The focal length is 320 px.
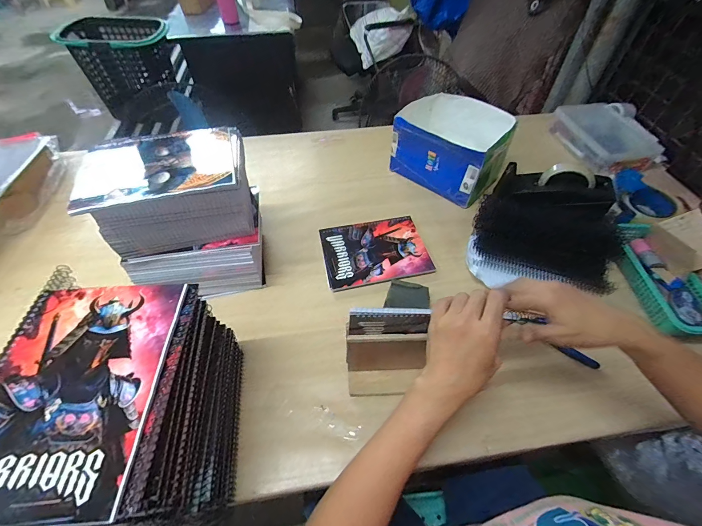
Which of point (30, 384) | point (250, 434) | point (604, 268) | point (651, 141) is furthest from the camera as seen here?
point (651, 141)

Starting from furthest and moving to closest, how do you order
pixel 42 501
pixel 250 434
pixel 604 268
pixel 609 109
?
pixel 609 109 > pixel 604 268 > pixel 250 434 > pixel 42 501

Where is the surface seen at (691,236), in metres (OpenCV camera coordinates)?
(0.619, -0.049, 0.582)

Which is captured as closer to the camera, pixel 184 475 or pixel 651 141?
pixel 184 475

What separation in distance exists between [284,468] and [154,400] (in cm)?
22.5

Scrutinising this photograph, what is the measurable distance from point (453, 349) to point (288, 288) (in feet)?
1.151

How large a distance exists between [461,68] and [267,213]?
1.083m

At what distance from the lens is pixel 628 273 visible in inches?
23.09

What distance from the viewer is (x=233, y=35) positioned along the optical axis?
2057mm

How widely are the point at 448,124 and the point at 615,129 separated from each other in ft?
1.663

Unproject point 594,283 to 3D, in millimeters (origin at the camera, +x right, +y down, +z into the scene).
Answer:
(471, 40, 620)

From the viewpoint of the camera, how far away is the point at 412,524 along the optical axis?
0.504m

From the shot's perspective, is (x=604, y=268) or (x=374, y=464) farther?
(x=604, y=268)

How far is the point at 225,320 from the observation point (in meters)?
0.537

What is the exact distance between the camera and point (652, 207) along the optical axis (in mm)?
679

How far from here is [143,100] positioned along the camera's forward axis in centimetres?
188.7

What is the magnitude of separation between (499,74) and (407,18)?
56.27 inches

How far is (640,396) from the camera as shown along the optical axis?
477 millimetres

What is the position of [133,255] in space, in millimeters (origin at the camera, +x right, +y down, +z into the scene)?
(-336, -11, 495)

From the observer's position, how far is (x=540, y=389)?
48.6cm

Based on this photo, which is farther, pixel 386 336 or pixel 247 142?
pixel 247 142

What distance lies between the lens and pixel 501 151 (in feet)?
2.238

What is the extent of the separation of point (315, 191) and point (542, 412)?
24.04 inches
